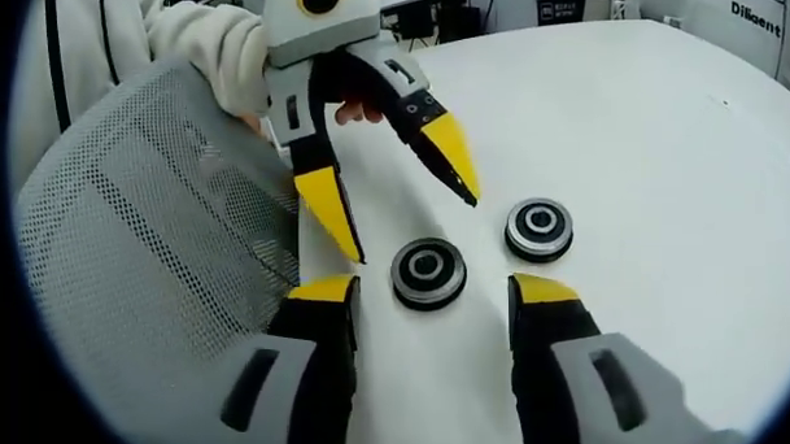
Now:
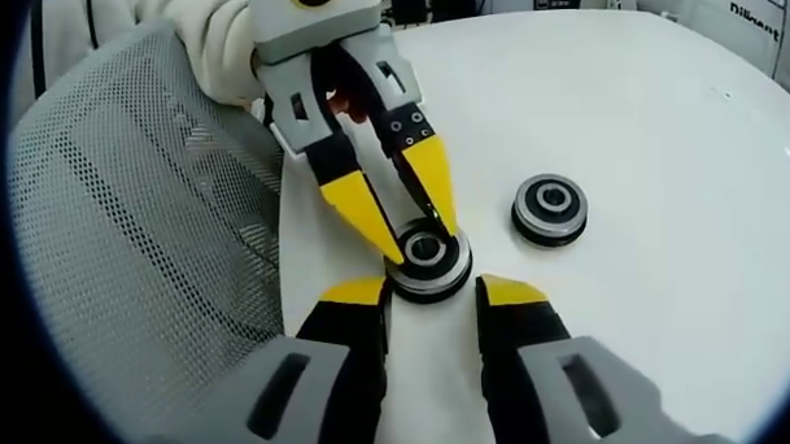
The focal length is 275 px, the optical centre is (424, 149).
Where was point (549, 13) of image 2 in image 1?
[550, 28]
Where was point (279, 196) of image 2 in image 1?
[296, 216]
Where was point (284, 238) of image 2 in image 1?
[302, 255]
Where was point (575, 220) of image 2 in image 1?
[560, 239]
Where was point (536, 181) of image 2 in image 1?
[526, 204]
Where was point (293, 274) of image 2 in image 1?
hidden
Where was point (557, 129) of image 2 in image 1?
[551, 150]
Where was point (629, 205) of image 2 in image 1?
[617, 222]
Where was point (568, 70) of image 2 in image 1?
[566, 89]
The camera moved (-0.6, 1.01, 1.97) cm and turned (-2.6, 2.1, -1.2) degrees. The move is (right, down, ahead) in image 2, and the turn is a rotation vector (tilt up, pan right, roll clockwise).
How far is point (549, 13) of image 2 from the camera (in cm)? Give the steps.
In image 1: (550, 28)
Lens distortion: too large to triangulate
Depth by eye ≈ 54.8 cm
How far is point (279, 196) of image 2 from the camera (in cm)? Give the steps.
In image 1: (296, 216)
Lens distortion: too large to triangulate
Depth by eye ≈ 20.0 cm
